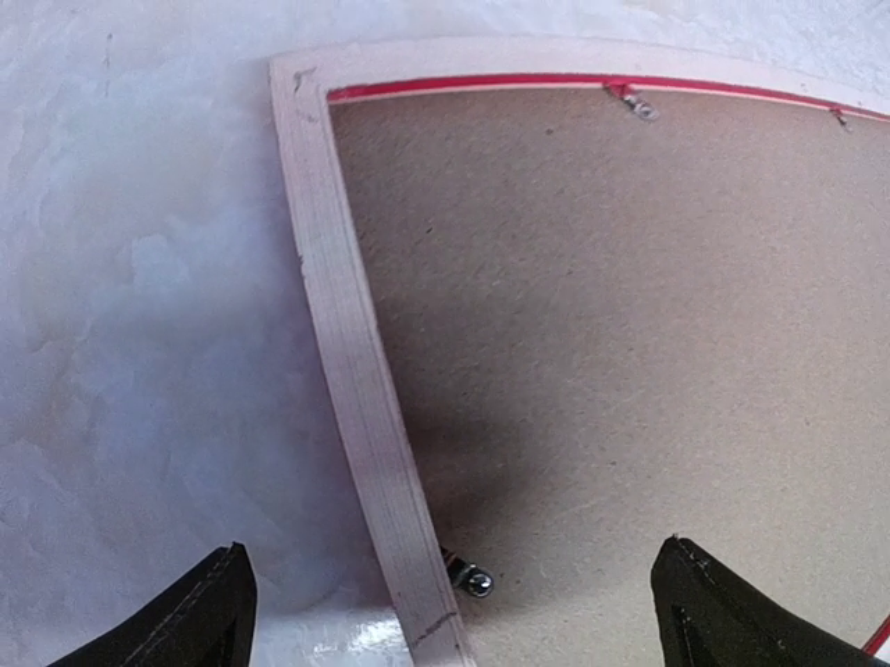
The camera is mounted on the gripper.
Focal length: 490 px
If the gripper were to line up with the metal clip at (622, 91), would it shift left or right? Right
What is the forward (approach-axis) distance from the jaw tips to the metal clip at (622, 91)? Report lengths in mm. 131 millimetres
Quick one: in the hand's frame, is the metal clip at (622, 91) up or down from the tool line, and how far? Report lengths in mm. 99 millimetres up
